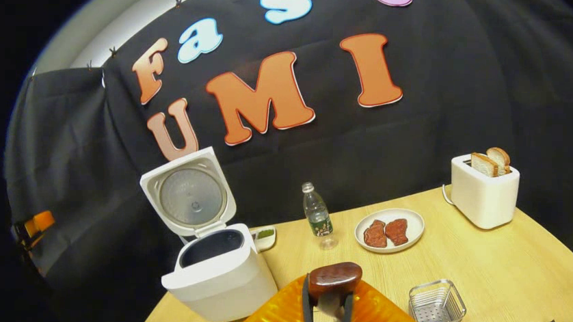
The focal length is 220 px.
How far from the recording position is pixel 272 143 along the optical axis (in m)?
0.842

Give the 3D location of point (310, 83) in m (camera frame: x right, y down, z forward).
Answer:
(0.076, -0.322, 0.746)

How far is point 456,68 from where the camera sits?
0.592m

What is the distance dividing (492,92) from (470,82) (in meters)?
0.131

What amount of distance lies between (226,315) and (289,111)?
74.5cm

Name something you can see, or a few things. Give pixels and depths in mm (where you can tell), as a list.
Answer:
- wooden spoon (334, 277)
- rice cooker (217, 270): 332 mm

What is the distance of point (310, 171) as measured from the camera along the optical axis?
84.6cm

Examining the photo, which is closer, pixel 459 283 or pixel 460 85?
pixel 459 283

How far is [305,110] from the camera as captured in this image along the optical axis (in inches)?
30.69

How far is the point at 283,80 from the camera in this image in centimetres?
75.9

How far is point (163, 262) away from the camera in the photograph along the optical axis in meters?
0.945

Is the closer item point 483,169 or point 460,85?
point 483,169

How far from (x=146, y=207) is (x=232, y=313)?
0.931 metres

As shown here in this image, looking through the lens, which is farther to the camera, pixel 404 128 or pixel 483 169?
pixel 404 128

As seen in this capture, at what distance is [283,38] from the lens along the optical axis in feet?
2.320

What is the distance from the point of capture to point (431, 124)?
69.1cm

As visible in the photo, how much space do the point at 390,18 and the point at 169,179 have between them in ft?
3.220

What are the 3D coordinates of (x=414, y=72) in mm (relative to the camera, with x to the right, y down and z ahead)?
(452, -391, 649)
